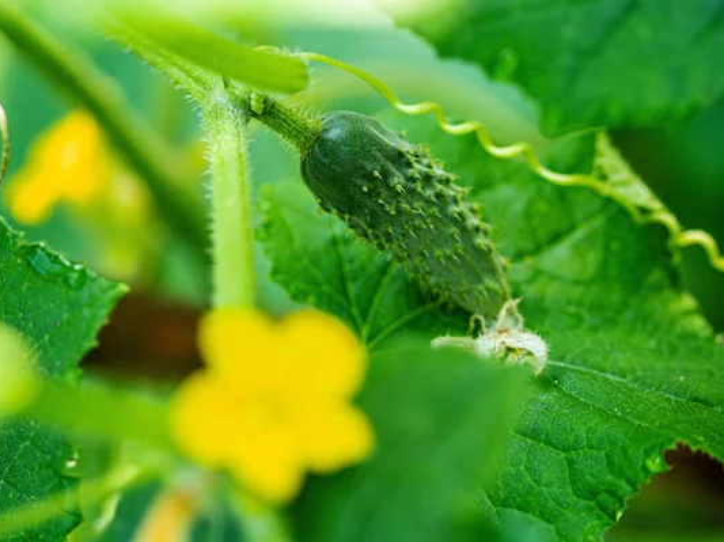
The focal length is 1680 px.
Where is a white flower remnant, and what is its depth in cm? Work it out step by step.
Position in the image: (503, 340)
Edge pixels: (435, 338), (548, 347)
Apparent size = sqrt((548 - 435)**2 + (347 - 338)**2) = 113 px
Physical size ~ 2.5 cm
Depth = focal length * physical size / apparent size = 1680 * 2.5 / 113 = 37.2 cm
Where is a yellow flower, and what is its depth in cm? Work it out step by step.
Position in the image: (273, 400)
Edge pixels: (173, 414), (360, 386)
Apparent size = sqrt((360 - 173)**2 + (414 - 386)**2) = 189 px
Physical size ~ 2.8 cm
Depth = focal length * physical size / apparent size = 1680 * 2.8 / 189 = 24.9 cm
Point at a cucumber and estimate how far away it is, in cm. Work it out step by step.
Position in the image: (406, 209)
Edge pixels: (319, 131), (504, 302)
Apparent size = sqrt((504 - 319)**2 + (302 - 131)**2) = 252 px
Physical size ~ 5.5 cm
Depth = focal length * physical size / apparent size = 1680 * 5.5 / 252 = 36.7 cm
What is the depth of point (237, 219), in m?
0.32
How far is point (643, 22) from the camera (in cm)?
32.9
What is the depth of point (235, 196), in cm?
32.5
